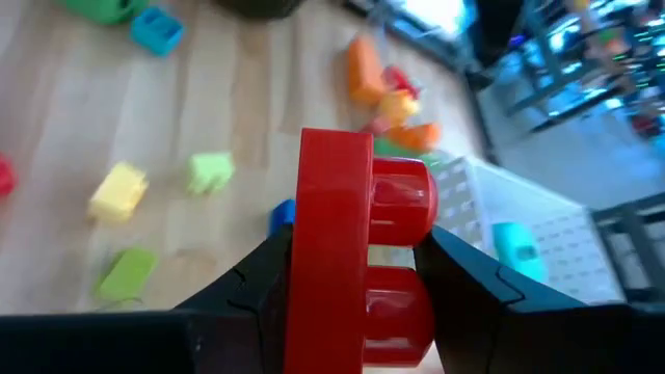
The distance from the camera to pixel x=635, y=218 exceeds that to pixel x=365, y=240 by 2546 mm.
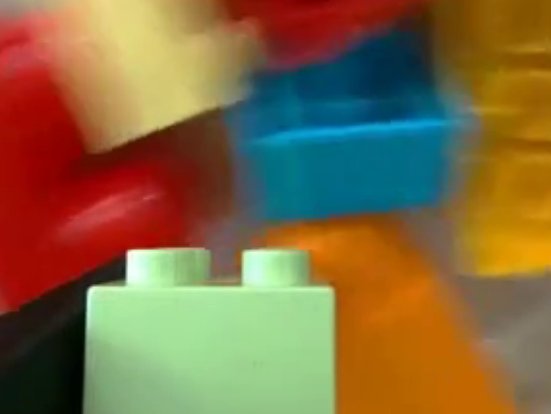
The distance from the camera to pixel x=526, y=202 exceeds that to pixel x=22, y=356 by 38 mm.
